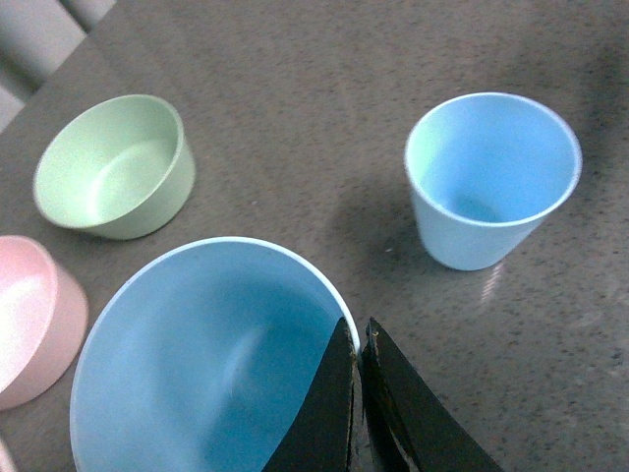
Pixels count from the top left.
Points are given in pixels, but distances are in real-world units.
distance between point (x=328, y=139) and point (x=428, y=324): 6.3 inches
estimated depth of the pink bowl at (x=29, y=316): 11.4 inches
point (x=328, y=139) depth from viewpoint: 12.1 inches
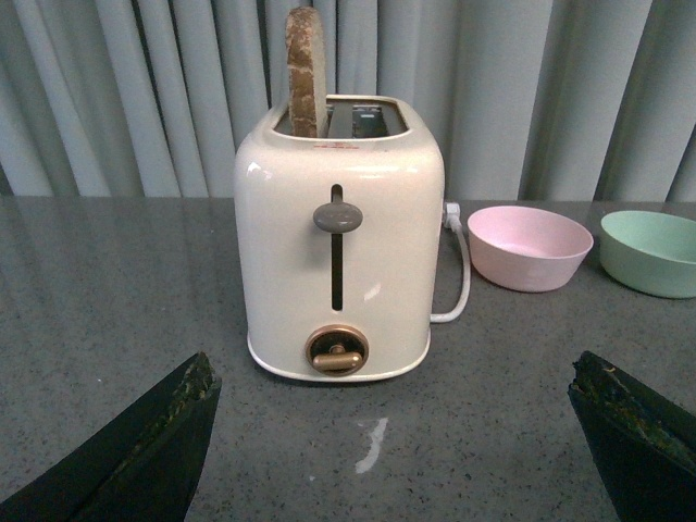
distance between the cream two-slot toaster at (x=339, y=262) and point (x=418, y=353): 3.8 inches
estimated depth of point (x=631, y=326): 14.4 inches
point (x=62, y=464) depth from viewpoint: 2.6 inches
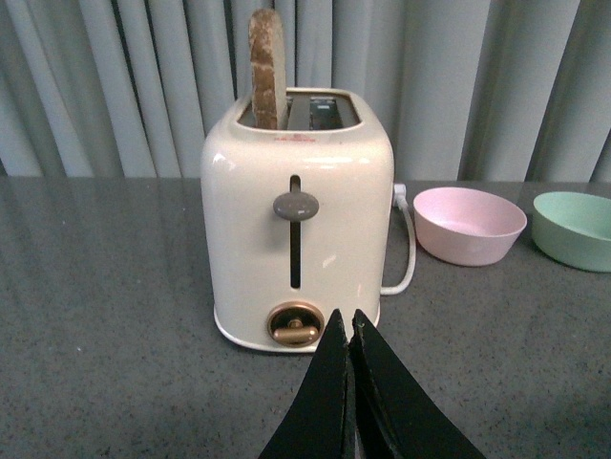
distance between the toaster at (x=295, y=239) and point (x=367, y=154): 2.6 inches
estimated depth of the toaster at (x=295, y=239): 9.0 inches
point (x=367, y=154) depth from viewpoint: 8.7 inches
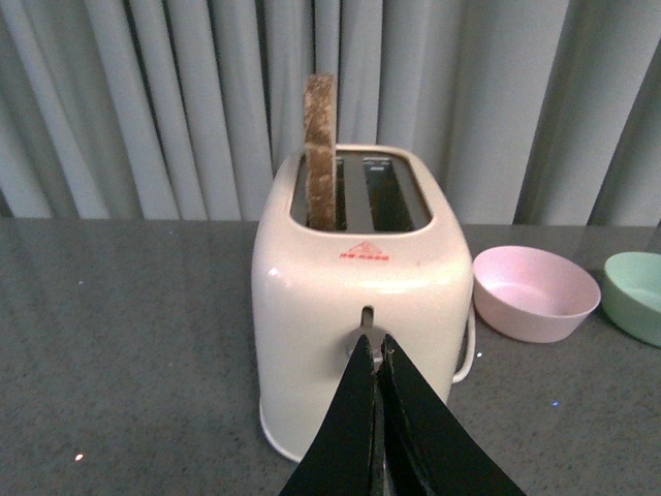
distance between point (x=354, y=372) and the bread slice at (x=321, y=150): 7.7 inches
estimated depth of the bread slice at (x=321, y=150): 10.0 inches
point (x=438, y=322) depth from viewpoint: 8.4 inches
